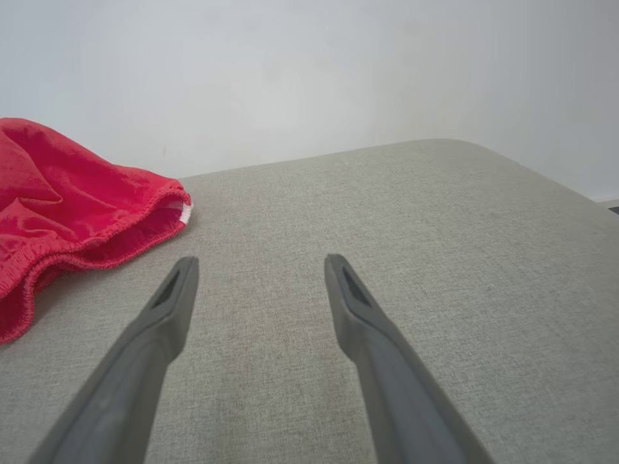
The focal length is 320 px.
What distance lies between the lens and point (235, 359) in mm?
177

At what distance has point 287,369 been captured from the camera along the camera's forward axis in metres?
0.172

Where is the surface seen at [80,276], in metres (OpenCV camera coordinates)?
(-0.187, 0.036, 0.237)

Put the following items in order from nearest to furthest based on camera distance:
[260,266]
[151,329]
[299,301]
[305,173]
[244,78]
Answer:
[151,329], [299,301], [260,266], [305,173], [244,78]

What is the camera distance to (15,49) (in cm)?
44.6

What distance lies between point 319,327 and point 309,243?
83mm

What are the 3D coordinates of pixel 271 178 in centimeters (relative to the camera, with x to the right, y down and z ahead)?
(-4.5, -6.5, 38.3)

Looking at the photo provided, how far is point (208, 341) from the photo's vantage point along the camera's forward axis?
18.7cm

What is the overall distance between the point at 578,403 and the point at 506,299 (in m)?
0.067

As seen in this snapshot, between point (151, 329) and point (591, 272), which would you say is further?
point (591, 272)

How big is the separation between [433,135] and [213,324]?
0.589 metres

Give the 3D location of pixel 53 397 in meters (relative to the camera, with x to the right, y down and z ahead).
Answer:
(-0.147, 0.095, 0.157)

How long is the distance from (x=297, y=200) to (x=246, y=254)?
9.8 centimetres

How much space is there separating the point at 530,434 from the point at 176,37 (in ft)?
1.998

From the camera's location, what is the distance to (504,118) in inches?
25.67

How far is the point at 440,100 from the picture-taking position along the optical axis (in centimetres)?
61.4

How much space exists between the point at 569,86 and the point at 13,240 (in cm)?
86.8

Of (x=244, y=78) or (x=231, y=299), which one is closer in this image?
(x=231, y=299)

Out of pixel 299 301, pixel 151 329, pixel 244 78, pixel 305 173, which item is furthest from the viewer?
pixel 244 78

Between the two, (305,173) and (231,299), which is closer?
(231,299)

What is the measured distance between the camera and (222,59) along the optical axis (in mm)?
515

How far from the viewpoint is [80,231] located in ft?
0.737

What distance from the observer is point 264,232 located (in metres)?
0.276
